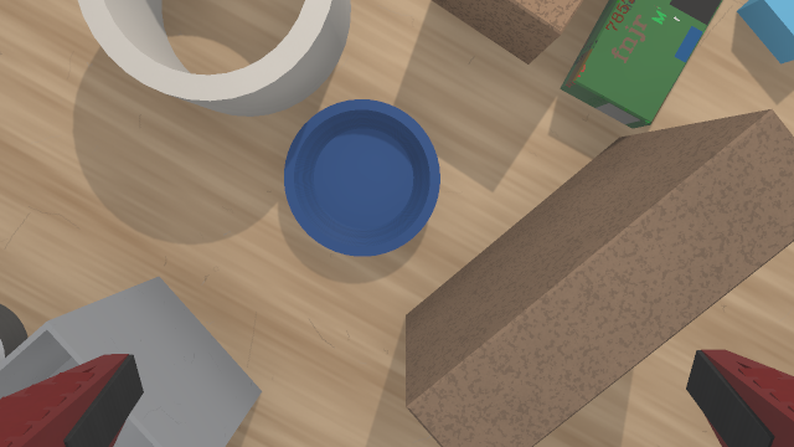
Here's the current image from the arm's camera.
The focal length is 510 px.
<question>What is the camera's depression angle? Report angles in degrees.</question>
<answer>Approximately 85°.</answer>
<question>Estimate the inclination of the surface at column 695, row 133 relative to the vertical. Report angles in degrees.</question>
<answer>Approximately 0°.</answer>
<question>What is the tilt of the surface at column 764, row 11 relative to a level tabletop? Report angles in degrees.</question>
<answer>Approximately 89°.</answer>
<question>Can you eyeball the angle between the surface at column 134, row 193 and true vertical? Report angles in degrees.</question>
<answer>Approximately 90°.</answer>
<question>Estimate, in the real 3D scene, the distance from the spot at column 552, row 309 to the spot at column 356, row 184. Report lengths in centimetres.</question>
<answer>Approximately 11.8 cm.</answer>
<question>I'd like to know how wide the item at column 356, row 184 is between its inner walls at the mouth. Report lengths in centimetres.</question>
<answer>Approximately 6.0 cm.</answer>
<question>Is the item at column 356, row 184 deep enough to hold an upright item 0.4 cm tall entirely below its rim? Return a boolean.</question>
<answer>True</answer>
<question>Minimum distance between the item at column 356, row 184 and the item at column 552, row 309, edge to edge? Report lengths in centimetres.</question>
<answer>Approximately 2.7 cm.</answer>
